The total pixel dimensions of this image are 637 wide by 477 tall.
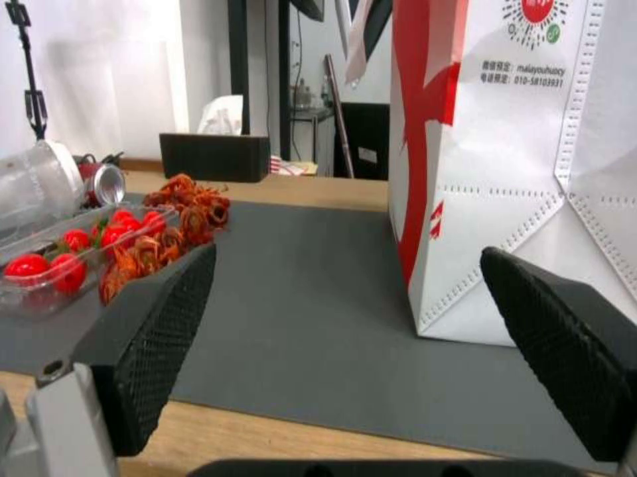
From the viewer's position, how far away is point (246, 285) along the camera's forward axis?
329 millimetres

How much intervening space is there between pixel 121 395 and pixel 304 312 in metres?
0.224

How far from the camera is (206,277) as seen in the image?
0.115 metres

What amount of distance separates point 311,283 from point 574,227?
0.221 metres

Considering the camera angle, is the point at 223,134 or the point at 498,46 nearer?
the point at 498,46

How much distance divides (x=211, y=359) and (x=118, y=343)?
0.570ft

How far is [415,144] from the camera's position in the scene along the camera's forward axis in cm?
26.6

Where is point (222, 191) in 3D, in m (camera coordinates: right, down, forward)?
(-0.195, -0.070, 0.650)

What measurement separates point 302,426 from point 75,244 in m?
0.311

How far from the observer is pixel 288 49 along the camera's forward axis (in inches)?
51.41

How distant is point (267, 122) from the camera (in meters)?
1.214

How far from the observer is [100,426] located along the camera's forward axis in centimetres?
6.5

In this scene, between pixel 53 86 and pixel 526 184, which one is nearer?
pixel 526 184

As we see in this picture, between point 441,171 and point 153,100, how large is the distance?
75.7cm

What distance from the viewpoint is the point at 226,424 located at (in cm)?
18.8

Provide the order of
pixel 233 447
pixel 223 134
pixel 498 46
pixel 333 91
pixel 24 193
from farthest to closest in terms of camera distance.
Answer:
1. pixel 333 91
2. pixel 223 134
3. pixel 24 193
4. pixel 498 46
5. pixel 233 447

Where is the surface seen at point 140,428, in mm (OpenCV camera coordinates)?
(-41, 33, 74)

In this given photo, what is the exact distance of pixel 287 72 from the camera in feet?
4.356

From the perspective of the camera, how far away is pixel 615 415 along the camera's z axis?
68mm

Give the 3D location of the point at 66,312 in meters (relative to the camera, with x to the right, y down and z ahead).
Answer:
(-0.228, 0.051, 0.286)

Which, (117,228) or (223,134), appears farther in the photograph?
(223,134)

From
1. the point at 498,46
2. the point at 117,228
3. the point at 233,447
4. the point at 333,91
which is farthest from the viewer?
the point at 333,91

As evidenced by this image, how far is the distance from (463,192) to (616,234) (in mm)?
105
